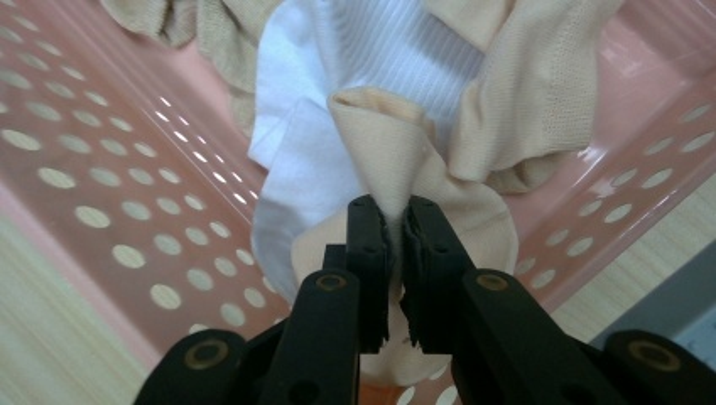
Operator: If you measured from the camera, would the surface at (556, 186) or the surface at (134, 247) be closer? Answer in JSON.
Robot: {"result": "surface at (134, 247)"}
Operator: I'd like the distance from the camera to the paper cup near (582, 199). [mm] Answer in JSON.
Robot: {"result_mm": null}
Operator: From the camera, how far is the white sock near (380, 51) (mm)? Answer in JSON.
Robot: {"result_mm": 131}
